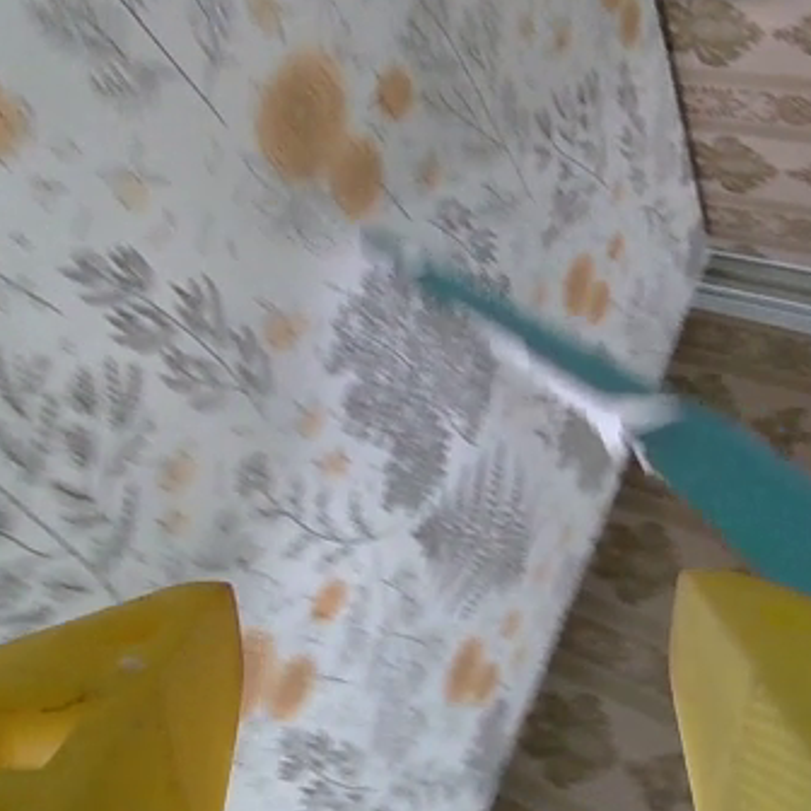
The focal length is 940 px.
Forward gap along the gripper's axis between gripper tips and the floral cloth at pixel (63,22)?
18.3 cm

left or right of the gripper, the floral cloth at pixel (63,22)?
left

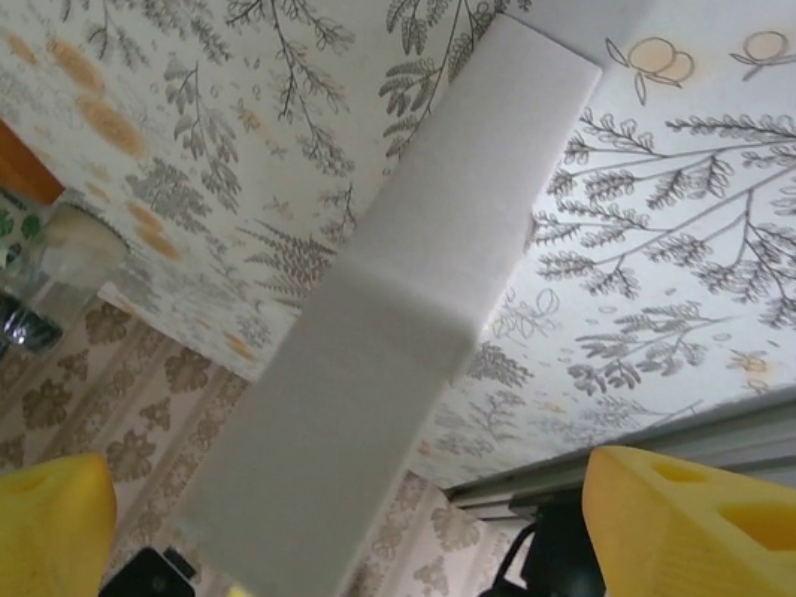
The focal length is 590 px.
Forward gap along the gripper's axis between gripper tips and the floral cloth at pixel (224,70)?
15.0 cm

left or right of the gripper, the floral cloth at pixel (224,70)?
left

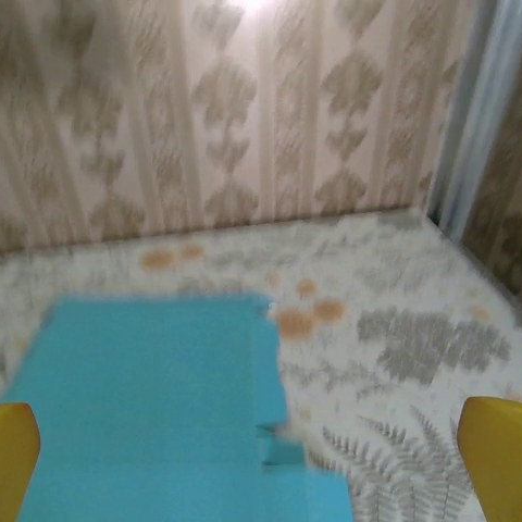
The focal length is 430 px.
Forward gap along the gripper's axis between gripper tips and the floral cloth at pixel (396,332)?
25.4 cm

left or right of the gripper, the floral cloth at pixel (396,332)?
right

